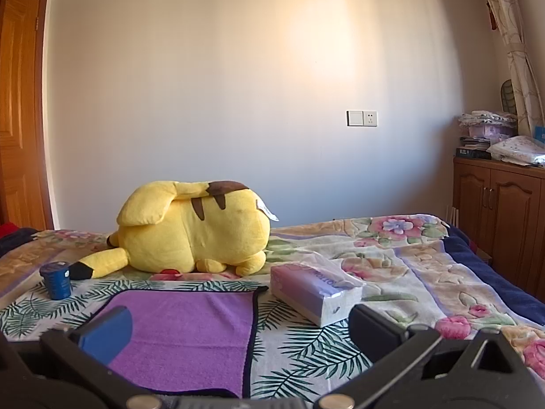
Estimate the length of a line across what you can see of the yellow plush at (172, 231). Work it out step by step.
Actual size ≈ 21.4 cm
Edge pixels: (172, 181), (173, 269)
Size in pixels = √((173 - 172)² + (269 - 181)²) = 88 px
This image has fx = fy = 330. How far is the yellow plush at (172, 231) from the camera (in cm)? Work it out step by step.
Distance = focal length · actual size / size in pixels = 330 · 21.4 / 88 = 80.2 cm
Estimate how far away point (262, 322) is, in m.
0.509
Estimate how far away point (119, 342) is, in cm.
11.1
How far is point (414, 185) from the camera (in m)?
1.654
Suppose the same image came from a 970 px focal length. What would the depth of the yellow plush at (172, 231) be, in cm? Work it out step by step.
Distance = focal length · actual size / size in pixels = 970 · 21.4 / 88 = 235.9 cm
